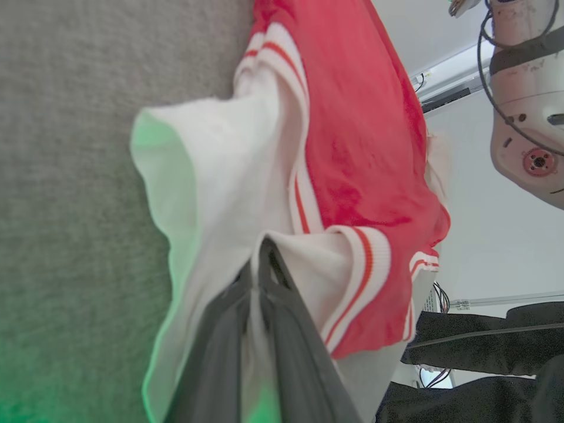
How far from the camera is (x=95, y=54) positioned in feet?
0.183

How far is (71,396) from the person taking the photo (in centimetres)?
5.1

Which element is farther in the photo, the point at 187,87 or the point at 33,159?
the point at 187,87

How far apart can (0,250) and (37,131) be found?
0.022 metres

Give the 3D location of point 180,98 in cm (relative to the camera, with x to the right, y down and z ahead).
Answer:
(-2.6, -2.9, 7.1)

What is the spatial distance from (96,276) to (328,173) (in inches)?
4.09

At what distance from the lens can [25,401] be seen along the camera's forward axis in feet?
0.149

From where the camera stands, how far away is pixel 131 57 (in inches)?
2.43

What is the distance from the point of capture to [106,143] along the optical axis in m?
0.057

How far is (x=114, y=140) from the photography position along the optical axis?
5.8 cm

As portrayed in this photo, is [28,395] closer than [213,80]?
Yes

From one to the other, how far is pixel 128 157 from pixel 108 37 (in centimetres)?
2.6

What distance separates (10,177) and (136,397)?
0.052 meters

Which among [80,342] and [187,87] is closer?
[80,342]

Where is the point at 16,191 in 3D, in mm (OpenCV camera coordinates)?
(-45, -3, 45)

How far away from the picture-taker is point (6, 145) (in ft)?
0.144

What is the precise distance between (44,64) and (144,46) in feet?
0.075

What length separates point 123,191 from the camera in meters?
0.059

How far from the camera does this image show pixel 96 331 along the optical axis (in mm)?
55

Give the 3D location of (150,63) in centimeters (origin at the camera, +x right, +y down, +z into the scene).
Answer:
(-3.1, -3.5, 6.5)
